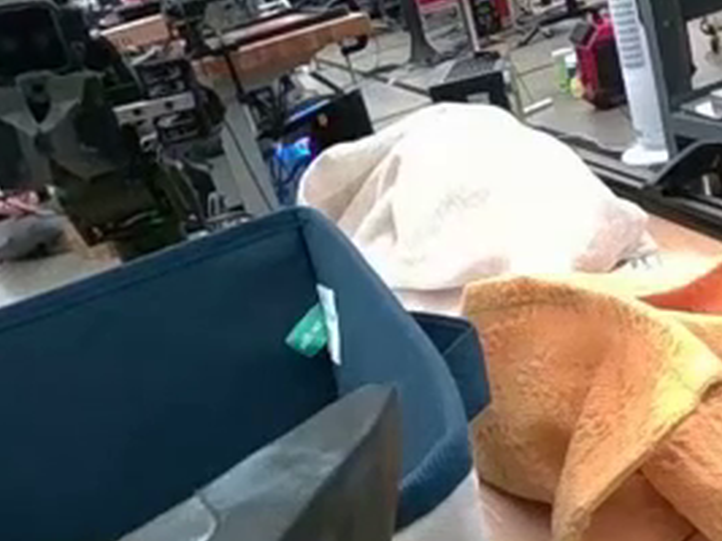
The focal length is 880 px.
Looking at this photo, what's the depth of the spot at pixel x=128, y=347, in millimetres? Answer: About 411 millimetres
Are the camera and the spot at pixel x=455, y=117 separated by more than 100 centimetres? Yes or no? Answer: No
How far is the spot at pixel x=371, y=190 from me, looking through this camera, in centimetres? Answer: About 66.2 centimetres
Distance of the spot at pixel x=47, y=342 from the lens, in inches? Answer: About 15.8 inches
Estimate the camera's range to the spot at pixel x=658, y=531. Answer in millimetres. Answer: About 312 millimetres
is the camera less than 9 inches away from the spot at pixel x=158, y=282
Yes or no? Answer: No
